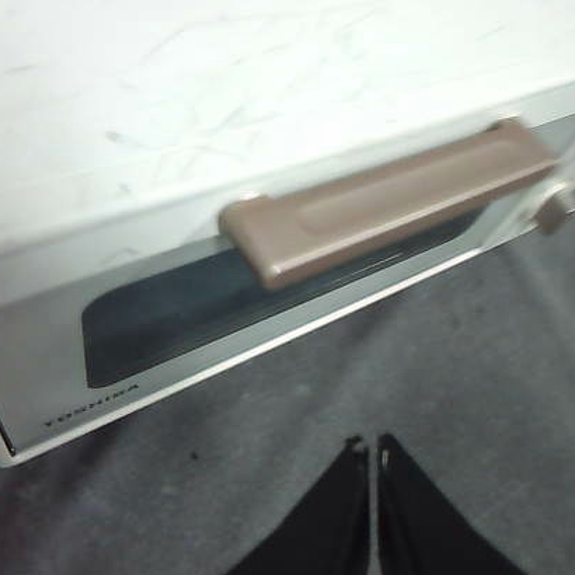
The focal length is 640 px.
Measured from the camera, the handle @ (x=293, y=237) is 19.1 centimetres away.
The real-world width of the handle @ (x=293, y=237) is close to 2.6 centimetres.
